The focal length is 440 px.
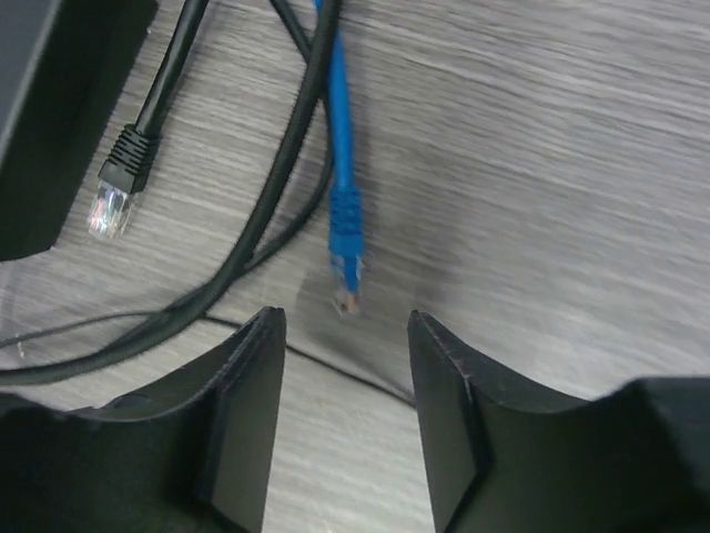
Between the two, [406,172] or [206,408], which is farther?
[406,172]

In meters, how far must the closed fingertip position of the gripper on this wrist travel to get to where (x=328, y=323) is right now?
0.02

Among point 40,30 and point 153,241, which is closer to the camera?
point 40,30

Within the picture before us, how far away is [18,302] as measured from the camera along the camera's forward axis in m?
0.18

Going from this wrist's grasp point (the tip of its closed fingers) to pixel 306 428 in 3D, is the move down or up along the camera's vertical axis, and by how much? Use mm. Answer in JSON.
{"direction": "down", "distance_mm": 46}

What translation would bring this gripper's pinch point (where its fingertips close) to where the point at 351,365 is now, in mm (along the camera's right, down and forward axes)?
(1, 19, 17)

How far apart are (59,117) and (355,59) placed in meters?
0.10

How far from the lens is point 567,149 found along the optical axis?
139mm

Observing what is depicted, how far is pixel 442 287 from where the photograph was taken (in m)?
0.15

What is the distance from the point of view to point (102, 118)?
0.516 ft

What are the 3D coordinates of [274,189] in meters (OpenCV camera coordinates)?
(-0.027, -0.026, 0.144)

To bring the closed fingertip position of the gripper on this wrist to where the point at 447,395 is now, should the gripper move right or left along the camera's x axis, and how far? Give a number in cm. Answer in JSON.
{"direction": "right", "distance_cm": 2.2}

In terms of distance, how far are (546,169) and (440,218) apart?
3.7cm

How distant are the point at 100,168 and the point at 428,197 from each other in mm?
125

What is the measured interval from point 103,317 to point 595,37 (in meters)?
0.20

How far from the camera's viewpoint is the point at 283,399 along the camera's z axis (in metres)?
0.17

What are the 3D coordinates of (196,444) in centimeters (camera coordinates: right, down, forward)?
(-2.3, 2.6, 6.3)

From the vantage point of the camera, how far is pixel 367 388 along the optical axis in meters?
0.17

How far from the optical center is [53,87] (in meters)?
0.13

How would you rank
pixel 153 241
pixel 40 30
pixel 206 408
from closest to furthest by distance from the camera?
pixel 206 408 < pixel 40 30 < pixel 153 241

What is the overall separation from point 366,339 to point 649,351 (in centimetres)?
9.8

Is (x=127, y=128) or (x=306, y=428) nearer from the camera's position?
(x=127, y=128)

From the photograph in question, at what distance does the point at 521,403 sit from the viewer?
70 mm

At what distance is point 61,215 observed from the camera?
0.554 feet

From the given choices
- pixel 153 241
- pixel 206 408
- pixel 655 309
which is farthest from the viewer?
pixel 153 241

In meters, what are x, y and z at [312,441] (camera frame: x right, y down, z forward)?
(-0.018, 0.070, 0.176)

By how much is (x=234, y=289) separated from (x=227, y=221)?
26 millimetres
